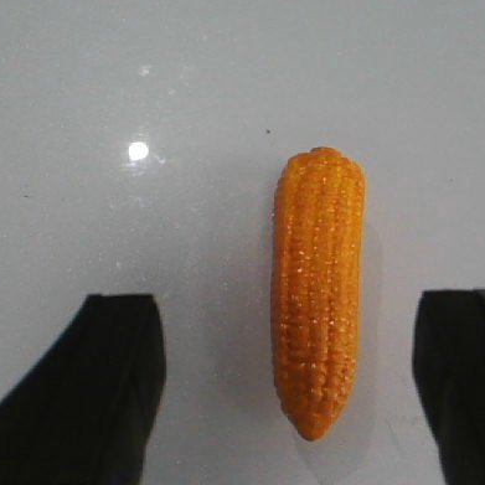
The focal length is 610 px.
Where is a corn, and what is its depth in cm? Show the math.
Pixel: (320, 190)
Edge pixels: (308, 439), (321, 148)
Size in the image = √((321 − 308)² + (439 − 148)²) = 291 px
Real size ≈ 13.5 cm
Distance = focal length × real size / size in the image = 610 × 13.5 / 291 = 28.3 cm
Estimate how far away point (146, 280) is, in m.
0.32
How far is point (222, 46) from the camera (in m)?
0.39
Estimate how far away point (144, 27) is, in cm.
39.9
